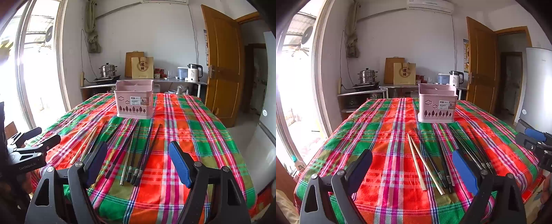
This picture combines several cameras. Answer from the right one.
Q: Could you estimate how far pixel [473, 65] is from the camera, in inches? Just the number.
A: 47
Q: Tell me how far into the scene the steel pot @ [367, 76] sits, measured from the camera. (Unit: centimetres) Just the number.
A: 130
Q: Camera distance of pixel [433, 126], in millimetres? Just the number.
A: 376
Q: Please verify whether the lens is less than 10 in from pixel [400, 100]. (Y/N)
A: N.
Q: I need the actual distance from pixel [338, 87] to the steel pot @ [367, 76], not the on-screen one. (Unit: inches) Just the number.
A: 18
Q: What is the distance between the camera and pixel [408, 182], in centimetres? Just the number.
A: 17
